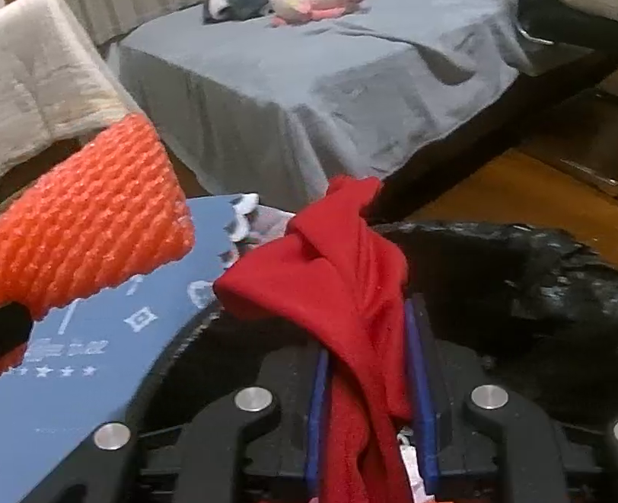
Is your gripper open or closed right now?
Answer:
It is partly closed, with its fingers gripping a piece of fabric.
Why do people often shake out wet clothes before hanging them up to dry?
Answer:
Shaking them out loosens creases, so they dry with fewer wrinkles.
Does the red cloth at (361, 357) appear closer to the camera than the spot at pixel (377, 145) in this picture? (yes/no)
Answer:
Yes
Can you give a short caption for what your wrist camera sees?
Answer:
Gripper holding red cloth over a bin
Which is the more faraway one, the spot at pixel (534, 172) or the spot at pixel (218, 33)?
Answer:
Farther: the spot at pixel (218, 33)
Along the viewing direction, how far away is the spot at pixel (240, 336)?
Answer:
Close to 35.3 cm.
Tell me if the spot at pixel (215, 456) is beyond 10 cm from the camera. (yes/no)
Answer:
No
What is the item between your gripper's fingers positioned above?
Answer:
A black-lined bin
